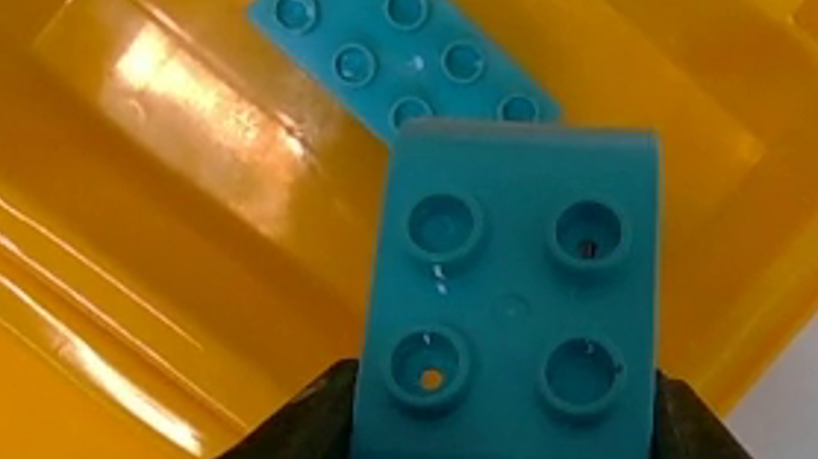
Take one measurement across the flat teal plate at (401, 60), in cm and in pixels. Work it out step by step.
True span ≈ 3.1 cm
Edge pixels: (354, 113), (455, 7)
Span in pixels = √((455 - 354)² + (113 - 7)²) = 146 px
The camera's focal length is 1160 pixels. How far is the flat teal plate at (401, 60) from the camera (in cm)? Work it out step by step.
Distance from the camera = focal length · true span / span in pixels = 1160 · 3.1 / 146 = 24.6 cm
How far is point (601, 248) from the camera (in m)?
0.13
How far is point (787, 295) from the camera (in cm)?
24.3
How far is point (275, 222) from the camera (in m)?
0.27
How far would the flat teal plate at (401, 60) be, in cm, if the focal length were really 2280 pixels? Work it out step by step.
Distance from the camera = focal length · true span / span in pixels = 2280 · 3.1 / 146 = 48.4 cm
